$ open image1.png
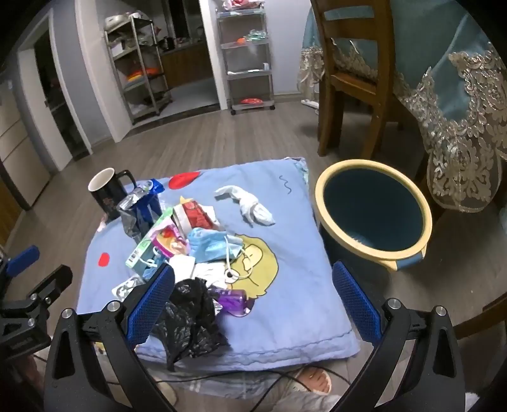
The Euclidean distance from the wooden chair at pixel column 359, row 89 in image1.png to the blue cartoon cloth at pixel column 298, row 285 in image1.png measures 58cm.
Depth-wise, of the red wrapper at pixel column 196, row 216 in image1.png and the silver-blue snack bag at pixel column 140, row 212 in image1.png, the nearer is the silver-blue snack bag.
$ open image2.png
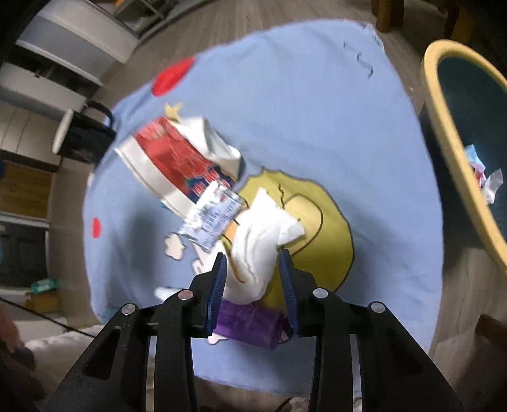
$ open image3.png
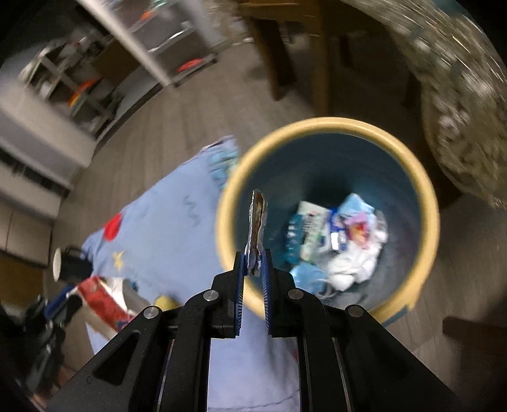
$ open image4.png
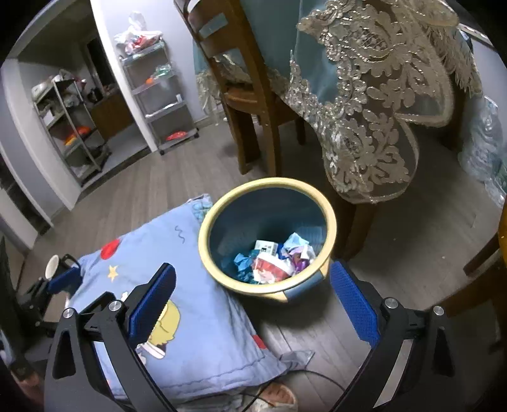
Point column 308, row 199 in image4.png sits 40cm from the camera.
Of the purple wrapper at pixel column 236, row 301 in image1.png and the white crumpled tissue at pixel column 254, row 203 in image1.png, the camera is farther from the white crumpled tissue.
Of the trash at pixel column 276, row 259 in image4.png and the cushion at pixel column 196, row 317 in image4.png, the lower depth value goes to the cushion.
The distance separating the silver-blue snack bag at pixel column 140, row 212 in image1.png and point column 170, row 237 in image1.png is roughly 6cm.
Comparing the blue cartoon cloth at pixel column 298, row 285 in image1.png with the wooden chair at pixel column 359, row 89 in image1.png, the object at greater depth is the wooden chair.
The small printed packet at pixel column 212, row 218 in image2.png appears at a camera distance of 16cm.
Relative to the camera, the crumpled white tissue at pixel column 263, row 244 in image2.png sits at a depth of 15cm.
